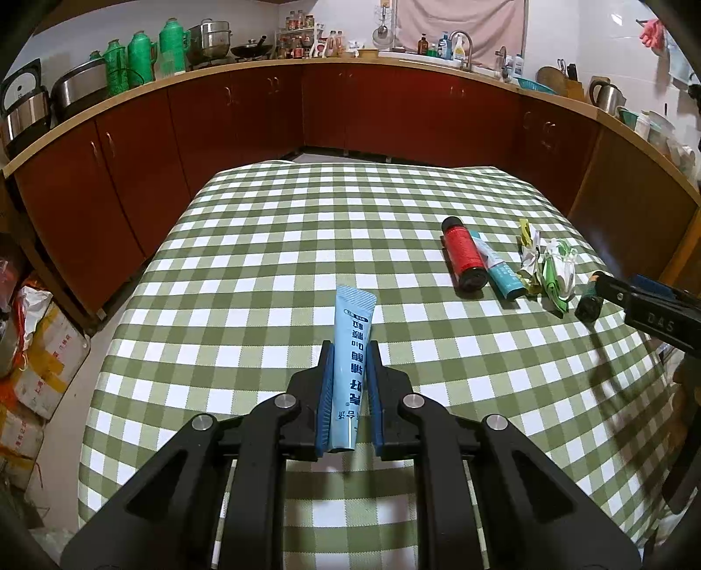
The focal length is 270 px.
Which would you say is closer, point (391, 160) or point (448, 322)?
point (448, 322)

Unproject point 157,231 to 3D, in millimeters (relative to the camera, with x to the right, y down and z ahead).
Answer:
(-823, -221, 917)

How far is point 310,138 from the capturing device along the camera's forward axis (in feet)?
5.92

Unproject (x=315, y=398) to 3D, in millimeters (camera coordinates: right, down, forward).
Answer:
(-12, 37, 82)

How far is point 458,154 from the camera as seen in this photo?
5.091 ft

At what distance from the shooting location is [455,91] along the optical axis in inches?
49.26

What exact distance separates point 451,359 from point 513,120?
179.9 cm

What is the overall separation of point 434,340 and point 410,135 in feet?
5.83

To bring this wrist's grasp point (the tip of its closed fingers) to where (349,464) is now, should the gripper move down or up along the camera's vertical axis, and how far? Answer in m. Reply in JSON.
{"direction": "down", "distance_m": 0.048}

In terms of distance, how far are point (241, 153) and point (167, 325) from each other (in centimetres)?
140.9

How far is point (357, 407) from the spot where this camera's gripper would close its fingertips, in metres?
0.03

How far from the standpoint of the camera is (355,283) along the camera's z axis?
7.29 inches

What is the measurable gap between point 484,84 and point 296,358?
5.883 ft

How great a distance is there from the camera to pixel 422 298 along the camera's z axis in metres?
0.18

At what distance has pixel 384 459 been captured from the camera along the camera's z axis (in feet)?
0.22

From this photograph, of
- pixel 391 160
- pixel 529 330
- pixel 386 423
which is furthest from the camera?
pixel 391 160

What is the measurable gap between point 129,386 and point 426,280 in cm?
21.7

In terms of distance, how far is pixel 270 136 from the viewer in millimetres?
1442

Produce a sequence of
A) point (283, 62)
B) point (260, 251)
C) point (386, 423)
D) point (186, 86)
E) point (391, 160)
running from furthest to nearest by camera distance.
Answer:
point (391, 160) → point (283, 62) → point (186, 86) → point (260, 251) → point (386, 423)

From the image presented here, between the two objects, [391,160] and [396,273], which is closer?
[396,273]

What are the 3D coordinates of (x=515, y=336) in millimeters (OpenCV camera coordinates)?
(110, 35, 156)

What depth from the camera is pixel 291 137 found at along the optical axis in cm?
164.7

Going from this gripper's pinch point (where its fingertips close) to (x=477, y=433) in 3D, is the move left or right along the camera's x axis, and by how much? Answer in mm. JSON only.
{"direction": "right", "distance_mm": 38}

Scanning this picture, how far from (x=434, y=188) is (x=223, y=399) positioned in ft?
0.98

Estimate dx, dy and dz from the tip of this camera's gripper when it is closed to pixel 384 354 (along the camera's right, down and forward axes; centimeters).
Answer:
(1.9, 0.5, 1.7)

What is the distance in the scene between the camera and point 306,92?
1.53 meters
